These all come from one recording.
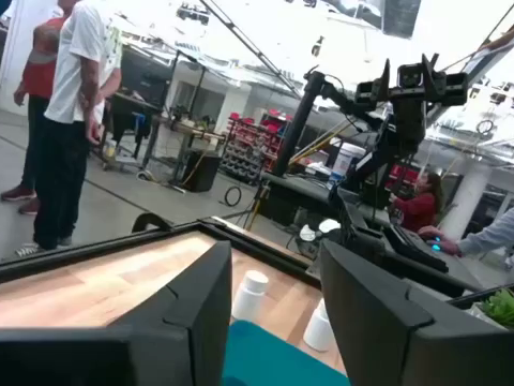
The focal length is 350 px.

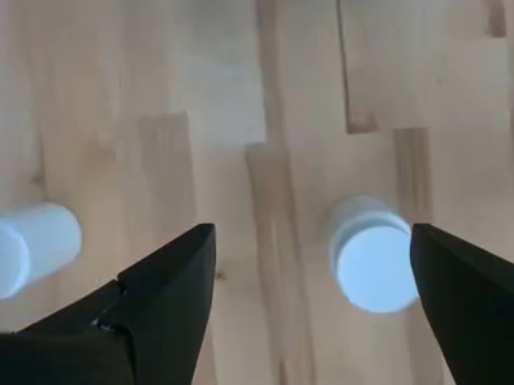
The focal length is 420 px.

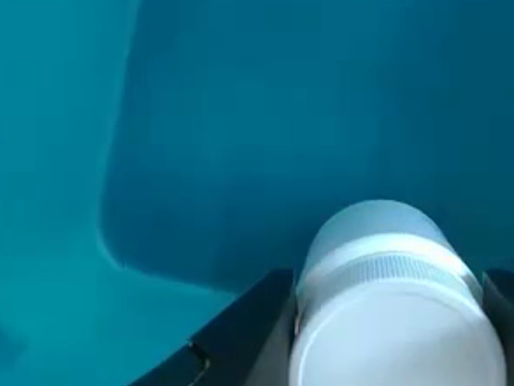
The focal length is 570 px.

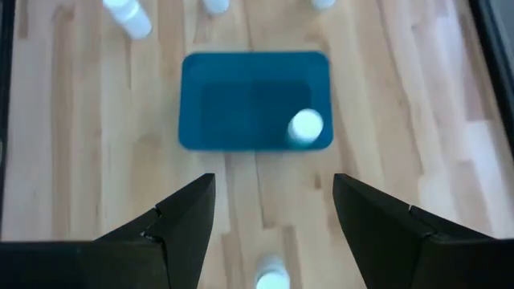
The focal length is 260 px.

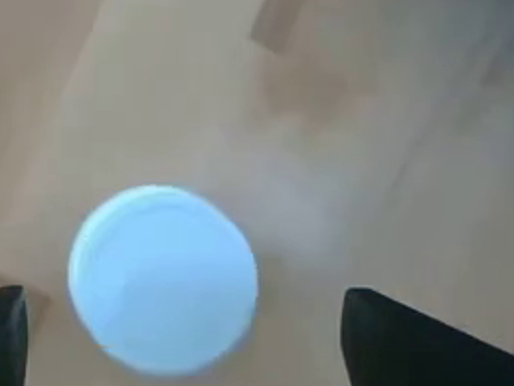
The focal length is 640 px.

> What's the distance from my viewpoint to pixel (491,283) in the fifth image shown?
The distance from the camera to pixel (491,283) in the fifth image shown is 24cm.
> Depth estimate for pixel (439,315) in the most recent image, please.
The distance from the camera to pixel (439,315) in the most recent image is 24cm.
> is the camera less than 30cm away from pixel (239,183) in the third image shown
yes
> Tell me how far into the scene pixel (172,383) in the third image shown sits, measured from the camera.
As far as I can tell, pixel (172,383) in the third image shown is 7cm from the camera.
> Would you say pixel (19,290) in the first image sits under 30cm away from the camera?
no
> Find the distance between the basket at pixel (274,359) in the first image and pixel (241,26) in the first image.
The basket at pixel (274,359) in the first image and pixel (241,26) in the first image are 525cm apart.
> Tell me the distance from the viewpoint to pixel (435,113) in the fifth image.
Along the camera's viewing axis, pixel (435,113) in the fifth image is 24cm out.
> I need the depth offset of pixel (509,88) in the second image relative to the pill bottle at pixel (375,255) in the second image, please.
Seen from the camera, pixel (509,88) in the second image lies further off than the pill bottle at pixel (375,255) in the second image by about 6cm.
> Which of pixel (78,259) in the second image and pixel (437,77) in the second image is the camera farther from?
Of pixel (78,259) in the second image and pixel (437,77) in the second image, the one farther from the camera is pixel (78,259) in the second image.
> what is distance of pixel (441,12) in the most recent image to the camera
The estimated depth of pixel (441,12) in the most recent image from the camera is 24cm.
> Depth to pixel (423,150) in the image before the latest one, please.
The depth of pixel (423,150) in the image before the latest one is 37cm.
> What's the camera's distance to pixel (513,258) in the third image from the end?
The camera sees pixel (513,258) in the third image from the end at a depth of 16cm.
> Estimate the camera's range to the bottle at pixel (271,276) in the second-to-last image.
Looking through the camera, the bottle at pixel (271,276) in the second-to-last image is about 27cm away.
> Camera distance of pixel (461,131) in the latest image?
The photo places pixel (461,131) in the latest image at a depth of 24cm.
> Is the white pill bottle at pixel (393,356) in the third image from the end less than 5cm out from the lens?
no
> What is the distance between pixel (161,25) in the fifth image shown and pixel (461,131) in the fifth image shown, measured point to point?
Between pixel (161,25) in the fifth image shown and pixel (461,131) in the fifth image shown, the distance is 11cm.
